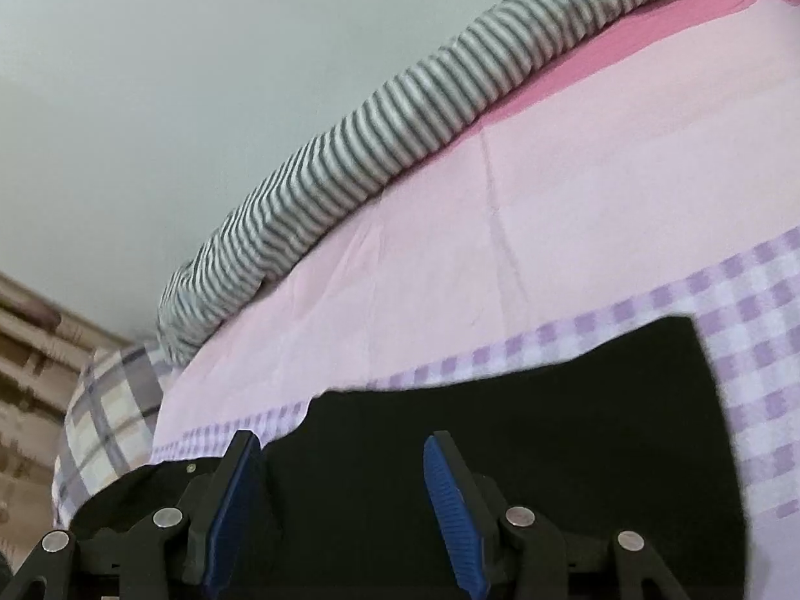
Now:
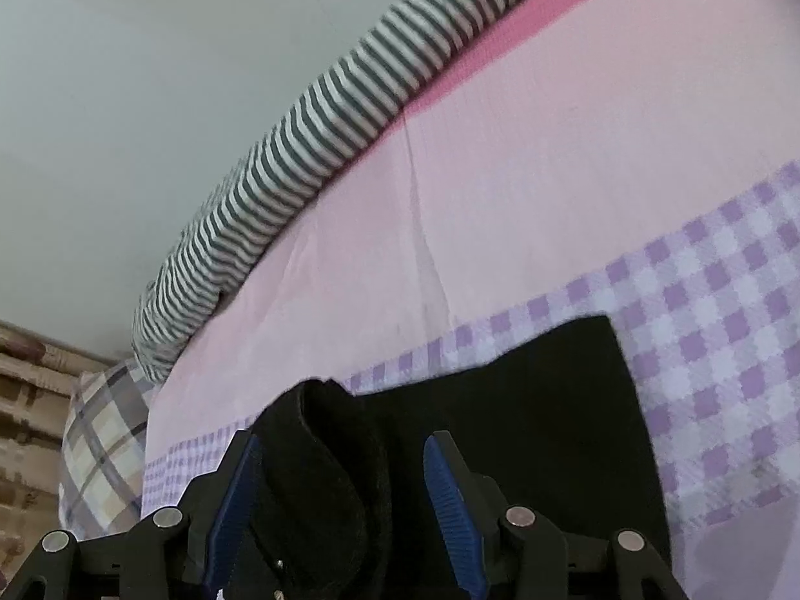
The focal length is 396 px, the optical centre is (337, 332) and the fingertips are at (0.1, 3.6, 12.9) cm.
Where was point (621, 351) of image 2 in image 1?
[703, 355]
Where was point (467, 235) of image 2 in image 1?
[550, 238]
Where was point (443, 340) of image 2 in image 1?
[524, 337]
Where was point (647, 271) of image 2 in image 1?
[724, 285]
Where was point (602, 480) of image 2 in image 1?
[687, 474]
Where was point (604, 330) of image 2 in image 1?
[689, 334]
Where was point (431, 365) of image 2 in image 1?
[510, 360]
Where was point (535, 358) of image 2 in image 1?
[618, 356]
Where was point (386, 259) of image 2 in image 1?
[460, 256]
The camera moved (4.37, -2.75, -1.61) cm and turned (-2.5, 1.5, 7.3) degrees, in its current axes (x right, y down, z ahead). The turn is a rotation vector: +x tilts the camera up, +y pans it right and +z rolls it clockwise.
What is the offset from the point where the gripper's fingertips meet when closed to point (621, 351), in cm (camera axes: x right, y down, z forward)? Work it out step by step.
Same point in image 1: (703, 355)
Lens distortion: too large to triangulate
Depth ~ 14.7 cm
Right of the camera ~ 13.0 cm
Down from the camera ~ 0.9 cm
Offset = (right, down, depth) - fingertips = (13.0, 0.9, 14.7) - (0.1, 3.6, 12.9) = (12.9, -2.7, 1.8) cm
Between the fingers? no
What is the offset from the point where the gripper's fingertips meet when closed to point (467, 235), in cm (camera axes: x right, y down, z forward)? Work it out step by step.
Same point in image 1: (550, 238)
Lens distortion: too large to triangulate
Depth ~ 26.5 cm
Right of the camera ~ 9.3 cm
Down from the camera ~ -6.9 cm
Offset = (right, down, depth) - fingertips = (9.3, -6.9, 26.5) - (0.1, 3.6, 12.9) = (9.2, -10.5, 13.6) cm
Between the fingers? no
